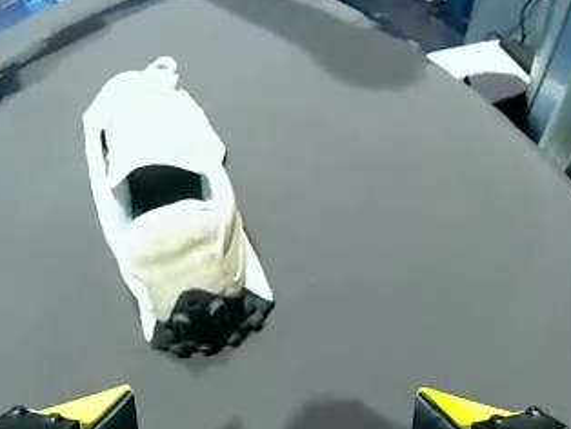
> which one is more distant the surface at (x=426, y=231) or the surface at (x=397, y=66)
the surface at (x=397, y=66)
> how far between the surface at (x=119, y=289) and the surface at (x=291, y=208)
0.152 m
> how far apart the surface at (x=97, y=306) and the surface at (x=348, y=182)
0.229 m
